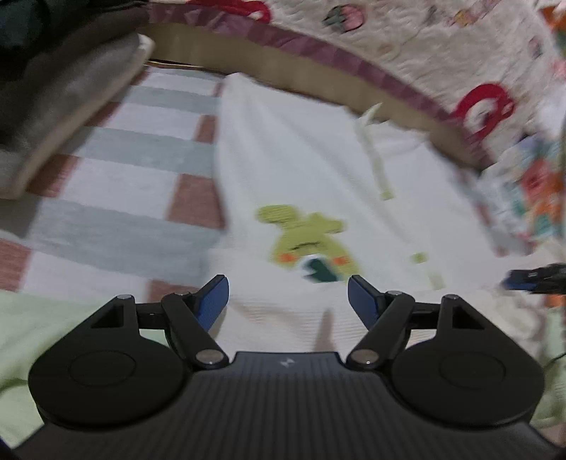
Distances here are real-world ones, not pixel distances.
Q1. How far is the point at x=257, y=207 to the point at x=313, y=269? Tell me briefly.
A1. Close to 0.089 metres.

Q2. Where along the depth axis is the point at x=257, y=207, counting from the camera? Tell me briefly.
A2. About 0.281 metres from the camera.

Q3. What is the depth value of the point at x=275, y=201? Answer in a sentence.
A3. I'd say 0.297 metres.

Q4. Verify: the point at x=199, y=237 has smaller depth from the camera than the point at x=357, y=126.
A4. Yes

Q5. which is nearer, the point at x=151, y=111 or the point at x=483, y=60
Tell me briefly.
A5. Closer: the point at x=151, y=111

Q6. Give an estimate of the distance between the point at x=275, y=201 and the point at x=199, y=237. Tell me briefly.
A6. 0.095 metres or so.

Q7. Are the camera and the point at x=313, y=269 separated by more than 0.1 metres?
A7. Yes

